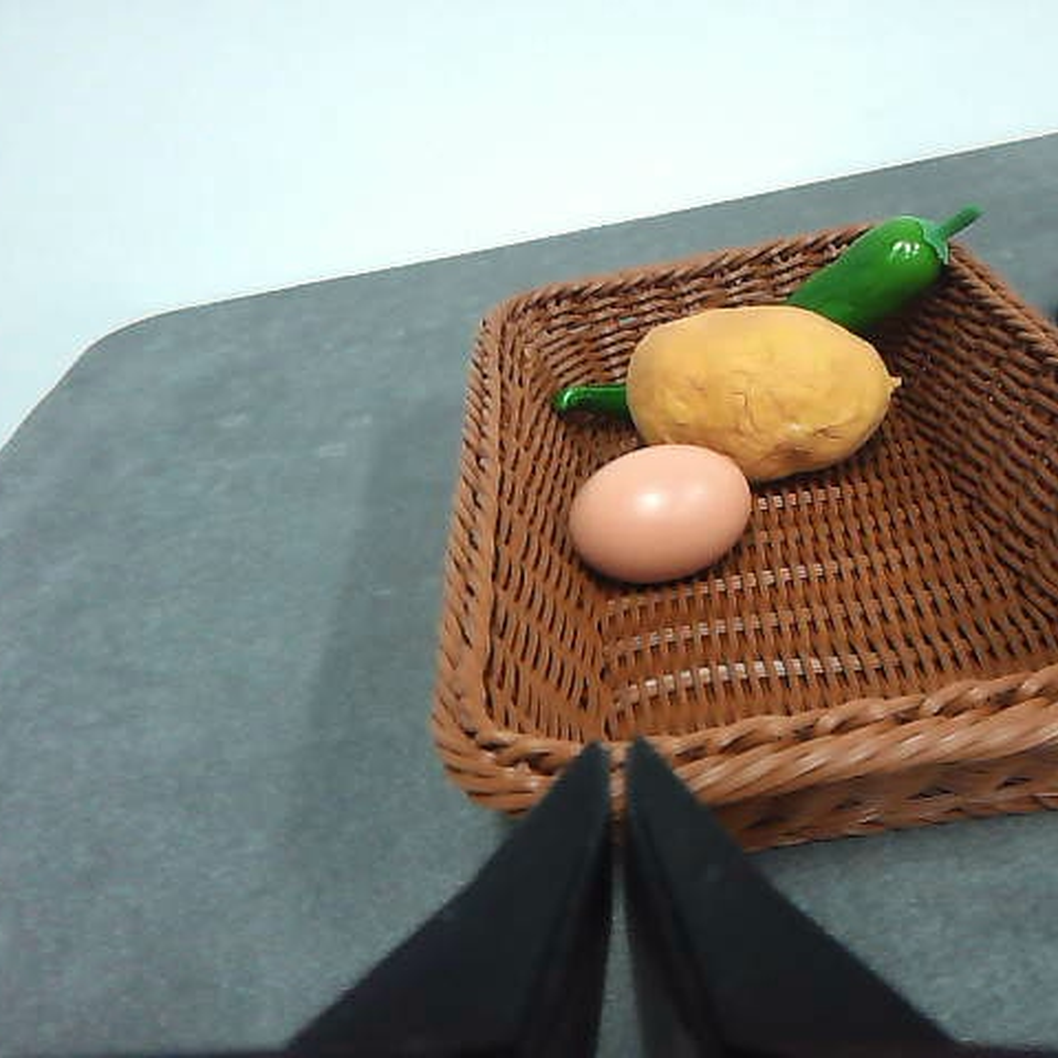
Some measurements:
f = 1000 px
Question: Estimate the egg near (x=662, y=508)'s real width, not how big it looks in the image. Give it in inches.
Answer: 2.3 inches

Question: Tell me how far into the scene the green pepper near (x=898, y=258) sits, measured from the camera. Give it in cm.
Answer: 37.6 centimeters

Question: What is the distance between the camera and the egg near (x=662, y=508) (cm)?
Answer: 30.7 centimeters

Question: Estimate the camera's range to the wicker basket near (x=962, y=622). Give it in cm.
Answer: 29.3 centimeters

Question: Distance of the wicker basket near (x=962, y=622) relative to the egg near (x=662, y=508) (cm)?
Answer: 9.4 centimeters

